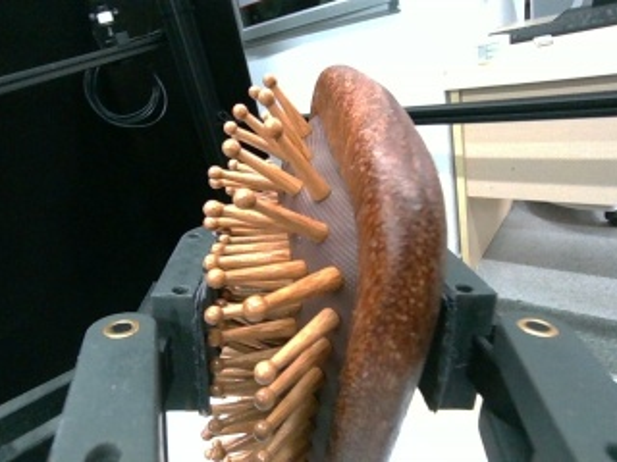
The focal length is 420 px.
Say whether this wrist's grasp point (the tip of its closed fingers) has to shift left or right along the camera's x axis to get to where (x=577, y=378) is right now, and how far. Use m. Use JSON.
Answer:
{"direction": "right", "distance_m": 0.042}

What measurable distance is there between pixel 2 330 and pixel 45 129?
597 mm

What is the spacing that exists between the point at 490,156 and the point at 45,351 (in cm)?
149.1

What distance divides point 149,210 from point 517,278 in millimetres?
1304

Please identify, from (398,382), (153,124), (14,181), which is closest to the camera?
(398,382)

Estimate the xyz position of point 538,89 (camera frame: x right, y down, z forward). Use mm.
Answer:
(554, -344, 1065)

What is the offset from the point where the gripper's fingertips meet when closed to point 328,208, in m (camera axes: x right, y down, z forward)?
(0.006, -0.011, -0.019)

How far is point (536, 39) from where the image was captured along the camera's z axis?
114.9 cm

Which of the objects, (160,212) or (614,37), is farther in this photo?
(160,212)

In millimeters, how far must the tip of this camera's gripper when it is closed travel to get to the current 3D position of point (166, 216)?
1506

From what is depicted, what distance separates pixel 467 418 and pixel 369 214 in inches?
15.86

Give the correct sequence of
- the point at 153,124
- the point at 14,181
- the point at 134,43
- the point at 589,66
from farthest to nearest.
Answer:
the point at 153,124, the point at 134,43, the point at 14,181, the point at 589,66

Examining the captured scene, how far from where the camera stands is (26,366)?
1.197 meters

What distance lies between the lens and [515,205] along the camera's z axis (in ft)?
6.185

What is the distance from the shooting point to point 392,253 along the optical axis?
6.7 cm

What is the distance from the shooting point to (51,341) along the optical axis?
1249 millimetres

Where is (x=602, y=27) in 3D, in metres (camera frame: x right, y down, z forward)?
(0.763, -0.532, 1.166)

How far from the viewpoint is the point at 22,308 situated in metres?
1.164

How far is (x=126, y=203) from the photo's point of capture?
1.386 meters

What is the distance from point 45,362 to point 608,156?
1.706 m

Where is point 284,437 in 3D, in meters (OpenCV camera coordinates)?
(-0.005, 0.043, 0.086)

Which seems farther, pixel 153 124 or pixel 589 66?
pixel 153 124

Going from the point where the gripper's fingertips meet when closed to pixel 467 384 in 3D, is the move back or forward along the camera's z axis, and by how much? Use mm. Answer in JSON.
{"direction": "back", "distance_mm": 26}

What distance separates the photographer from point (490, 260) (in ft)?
5.275

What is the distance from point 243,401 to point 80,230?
138.1 cm

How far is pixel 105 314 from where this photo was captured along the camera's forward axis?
138.6 cm

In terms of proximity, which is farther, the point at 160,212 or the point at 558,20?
the point at 160,212
